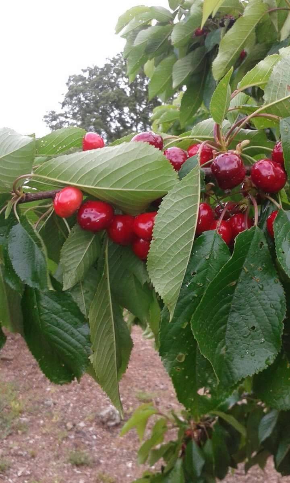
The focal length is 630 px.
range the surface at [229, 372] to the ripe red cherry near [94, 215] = 13.6 cm
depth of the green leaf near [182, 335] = 39.2 cm
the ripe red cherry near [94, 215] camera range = 42.2 cm
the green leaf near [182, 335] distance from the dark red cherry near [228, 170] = 10.6 cm
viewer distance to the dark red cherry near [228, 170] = 39.2 cm
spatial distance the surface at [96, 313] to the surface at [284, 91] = 19.9 cm
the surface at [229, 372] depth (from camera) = 37.2 cm
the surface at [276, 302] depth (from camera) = 37.8 cm
